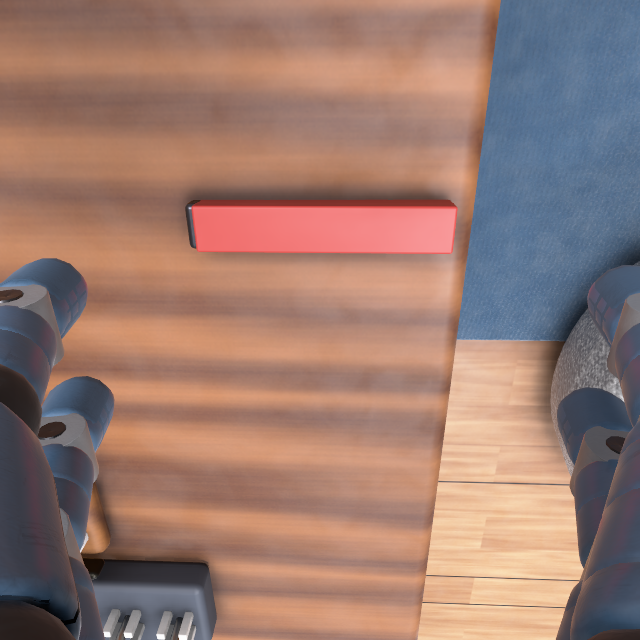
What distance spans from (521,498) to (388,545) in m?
1.155

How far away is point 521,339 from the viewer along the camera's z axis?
3.622ft

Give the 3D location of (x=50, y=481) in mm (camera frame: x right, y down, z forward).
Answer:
(-36, 22, 64)

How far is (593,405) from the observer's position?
12.9 centimetres

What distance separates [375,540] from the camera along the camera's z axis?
1.167 ft

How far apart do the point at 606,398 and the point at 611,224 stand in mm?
1016

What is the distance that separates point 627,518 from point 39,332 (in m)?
0.103

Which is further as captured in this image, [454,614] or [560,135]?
[454,614]

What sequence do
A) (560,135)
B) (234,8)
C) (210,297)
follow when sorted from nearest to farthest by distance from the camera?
(234,8) → (210,297) → (560,135)

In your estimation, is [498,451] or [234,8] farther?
[498,451]

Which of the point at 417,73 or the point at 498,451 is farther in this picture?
the point at 498,451

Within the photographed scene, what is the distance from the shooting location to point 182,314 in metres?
0.281

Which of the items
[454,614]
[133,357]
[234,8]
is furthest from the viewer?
[454,614]

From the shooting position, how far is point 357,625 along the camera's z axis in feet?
1.316

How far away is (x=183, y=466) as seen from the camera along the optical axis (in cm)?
33.2

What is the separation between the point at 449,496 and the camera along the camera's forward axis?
1348mm

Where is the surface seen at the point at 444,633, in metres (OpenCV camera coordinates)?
(0.419, 1.055, 1.619)

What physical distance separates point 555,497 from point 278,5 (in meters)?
1.450

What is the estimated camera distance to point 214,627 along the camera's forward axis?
38.9cm

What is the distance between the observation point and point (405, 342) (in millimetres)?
282

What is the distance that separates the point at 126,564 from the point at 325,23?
1.268 ft

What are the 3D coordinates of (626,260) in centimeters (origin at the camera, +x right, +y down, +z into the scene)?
(64.4, -12.5, 101.1)

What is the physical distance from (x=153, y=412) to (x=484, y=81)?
0.267 m
